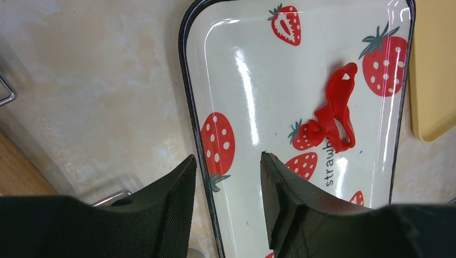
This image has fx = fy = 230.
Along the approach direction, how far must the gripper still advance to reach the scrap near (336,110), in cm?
9.8 cm.
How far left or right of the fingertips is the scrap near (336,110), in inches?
Right by 4.5 in.
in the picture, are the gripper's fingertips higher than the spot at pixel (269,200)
Yes.
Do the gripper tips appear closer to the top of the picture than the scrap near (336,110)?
No.
